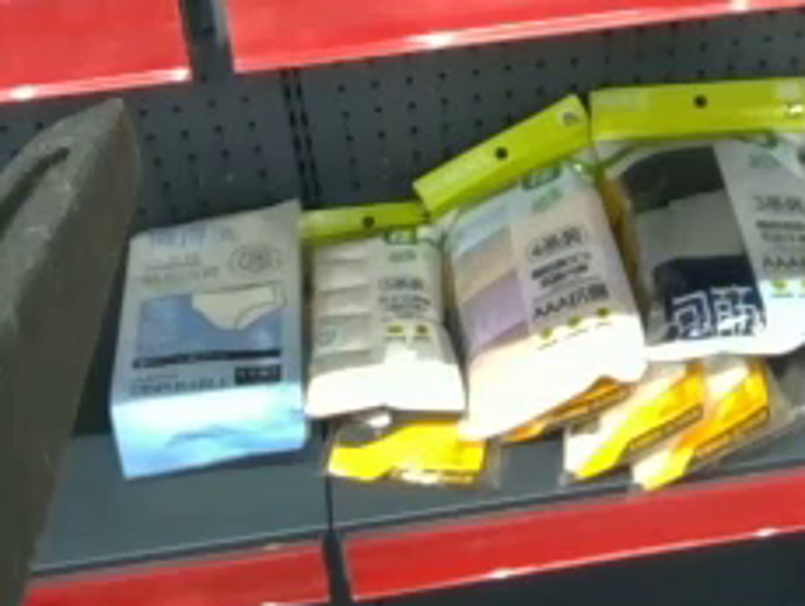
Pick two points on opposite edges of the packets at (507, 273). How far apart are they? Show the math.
Real size ≈ 11.6 cm
Opposite edges: (451, 288), (611, 247)
Apparent size = sqrt((611 - 451)^2 + (288 - 247)^2) = 165 px
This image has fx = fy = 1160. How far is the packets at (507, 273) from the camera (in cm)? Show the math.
Distance = focal length * real size / apparent size = 1160 * 11.6 / 165 = 81.6 cm
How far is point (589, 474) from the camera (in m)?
0.737
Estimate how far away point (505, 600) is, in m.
1.119
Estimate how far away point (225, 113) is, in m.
0.835
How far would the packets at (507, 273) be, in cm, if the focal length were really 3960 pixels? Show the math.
Distance = focal length * real size / apparent size = 3960 * 11.6 / 165 = 278.4 cm
